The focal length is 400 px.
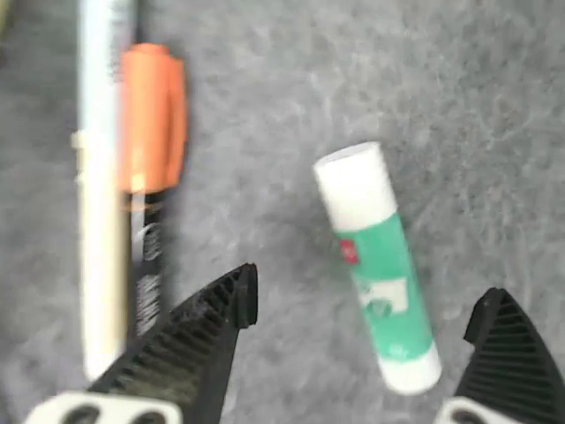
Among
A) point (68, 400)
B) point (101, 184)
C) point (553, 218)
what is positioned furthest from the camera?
point (553, 218)

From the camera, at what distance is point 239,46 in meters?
0.128

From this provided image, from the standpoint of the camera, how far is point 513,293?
14.8cm

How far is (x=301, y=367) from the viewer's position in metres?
0.150

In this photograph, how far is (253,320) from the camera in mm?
120

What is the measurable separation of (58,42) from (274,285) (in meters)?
0.105

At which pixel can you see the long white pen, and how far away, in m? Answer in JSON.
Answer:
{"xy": [101, 176], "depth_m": 0.122}

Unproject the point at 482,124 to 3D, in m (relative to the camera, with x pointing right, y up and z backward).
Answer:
(0.065, 0.030, -0.136)

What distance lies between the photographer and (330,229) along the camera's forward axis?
14.0 centimetres

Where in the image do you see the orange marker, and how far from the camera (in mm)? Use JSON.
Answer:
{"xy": [151, 132], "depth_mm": 123}

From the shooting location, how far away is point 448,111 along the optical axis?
13.5 centimetres

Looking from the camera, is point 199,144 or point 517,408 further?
point 199,144

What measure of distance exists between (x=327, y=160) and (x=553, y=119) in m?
0.080

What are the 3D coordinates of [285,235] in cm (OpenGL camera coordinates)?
(-0.2, -0.8, -14.0)

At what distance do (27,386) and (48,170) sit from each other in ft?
0.266

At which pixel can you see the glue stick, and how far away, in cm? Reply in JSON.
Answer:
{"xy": [380, 265], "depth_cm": 12.3}

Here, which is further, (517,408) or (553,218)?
(553,218)

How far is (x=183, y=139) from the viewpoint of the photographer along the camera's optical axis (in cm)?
13.0

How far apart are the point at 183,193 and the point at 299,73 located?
2.19 inches

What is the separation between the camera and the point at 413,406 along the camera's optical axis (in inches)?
6.11
